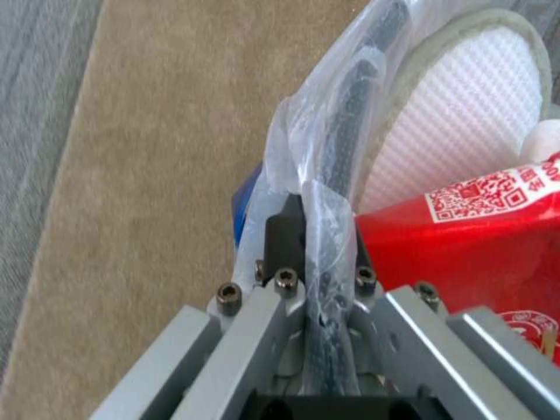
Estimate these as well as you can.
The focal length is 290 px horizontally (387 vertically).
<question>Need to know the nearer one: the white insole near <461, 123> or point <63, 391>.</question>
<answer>The white insole near <461, 123>.</answer>
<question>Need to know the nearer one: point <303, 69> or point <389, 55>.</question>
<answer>Point <389, 55>.</answer>
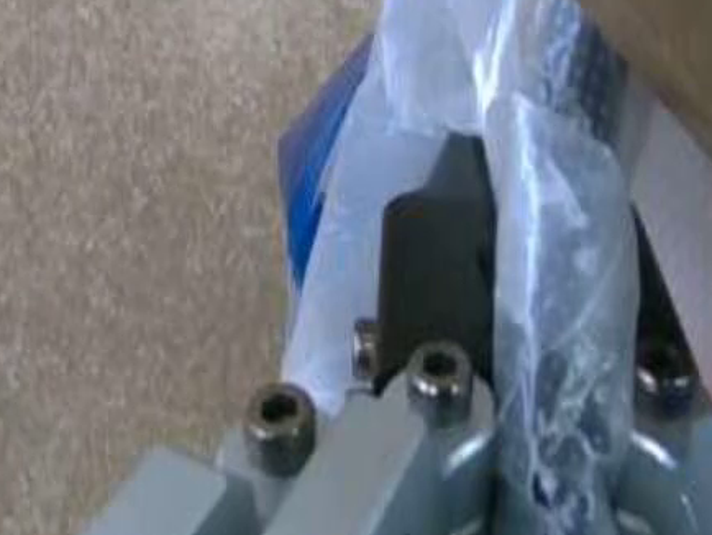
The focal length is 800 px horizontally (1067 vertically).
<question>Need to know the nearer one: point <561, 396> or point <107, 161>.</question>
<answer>Point <561, 396>.</answer>
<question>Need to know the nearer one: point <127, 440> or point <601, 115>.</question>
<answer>Point <601, 115>.</answer>
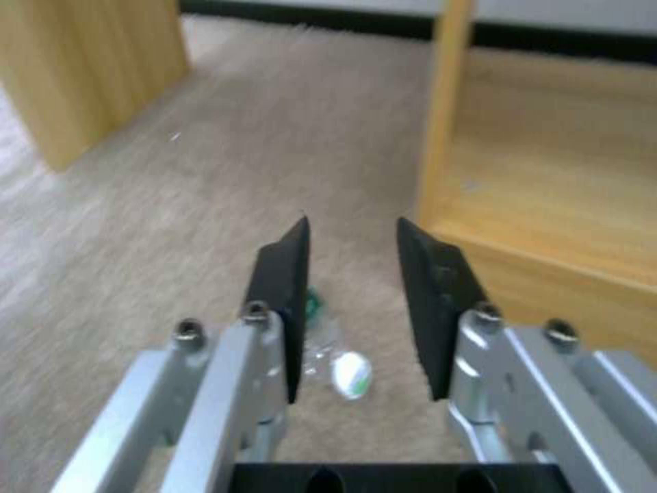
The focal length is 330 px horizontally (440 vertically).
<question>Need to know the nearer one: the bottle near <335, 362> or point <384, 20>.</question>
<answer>The bottle near <335, 362>.</answer>
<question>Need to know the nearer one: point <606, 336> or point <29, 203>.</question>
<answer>Point <606, 336>.</answer>
